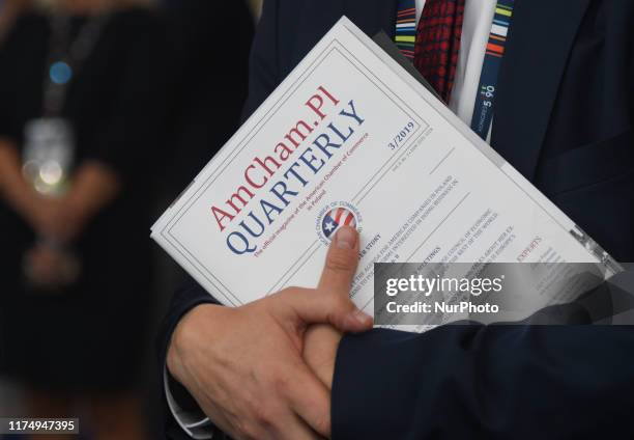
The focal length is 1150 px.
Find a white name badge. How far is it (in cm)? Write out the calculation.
Position in the image: (48, 154)
Edge pixels: (48, 118), (48, 193)
Apparent span = 193 − 118 = 75 px
Physical span ≈ 13.0 cm
Distance = focal length × physical span / apparent span = 1150 × 13.0 / 75 = 199.3 cm
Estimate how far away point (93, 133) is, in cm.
202.6
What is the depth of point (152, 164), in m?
2.107
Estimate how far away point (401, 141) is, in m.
0.911
